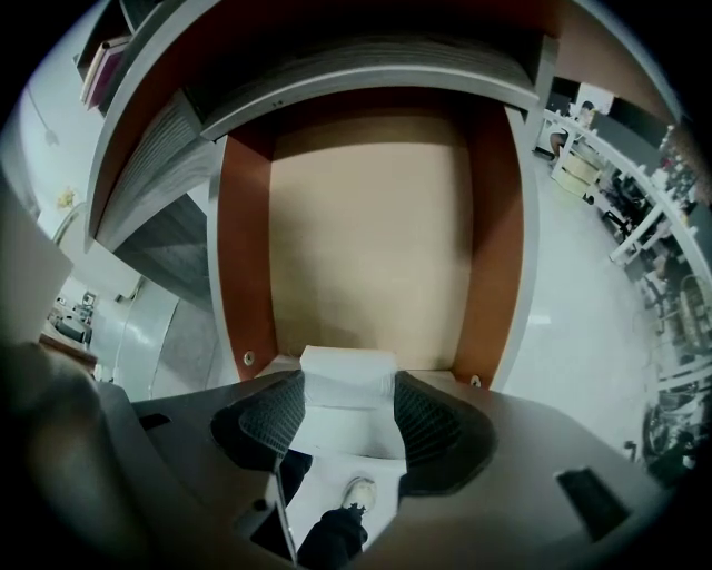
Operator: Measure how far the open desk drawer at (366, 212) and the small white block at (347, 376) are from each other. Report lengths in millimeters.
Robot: About 125 mm.
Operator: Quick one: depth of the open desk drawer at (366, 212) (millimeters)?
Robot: 133 mm from the camera.
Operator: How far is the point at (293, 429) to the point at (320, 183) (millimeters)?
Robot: 180 mm
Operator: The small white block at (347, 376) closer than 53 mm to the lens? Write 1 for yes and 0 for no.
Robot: 0
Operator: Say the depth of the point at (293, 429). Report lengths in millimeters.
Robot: It's roughly 74 mm from the lens.
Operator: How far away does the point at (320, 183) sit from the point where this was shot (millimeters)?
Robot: 131 mm, roughly.
